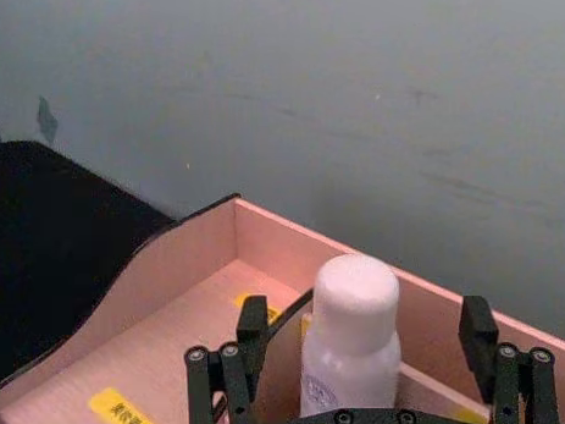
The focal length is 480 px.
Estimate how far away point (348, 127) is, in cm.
38.3
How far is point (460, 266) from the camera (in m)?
0.364
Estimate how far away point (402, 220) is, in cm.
38.2
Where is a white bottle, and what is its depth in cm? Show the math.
Location: (352, 341)
Edge pixels: (306, 335), (397, 335)
Span in the image = 397 − 306 = 91 px
Physical span ≈ 3.9 cm
Depth = focal length × physical span ÷ span in the image = 480 × 3.9 ÷ 91 = 20.6 cm
